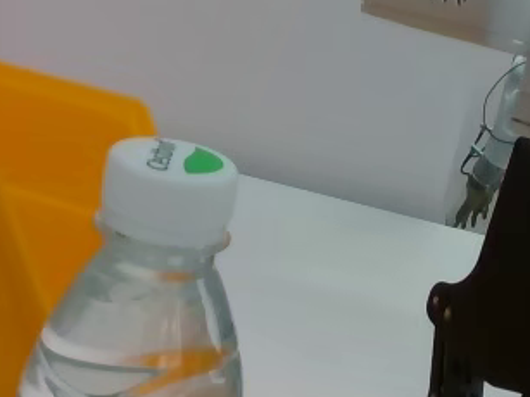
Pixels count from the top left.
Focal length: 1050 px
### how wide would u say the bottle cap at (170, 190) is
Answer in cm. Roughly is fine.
Somewhere near 3 cm.

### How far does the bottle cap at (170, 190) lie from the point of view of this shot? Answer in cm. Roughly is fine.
Around 23 cm.

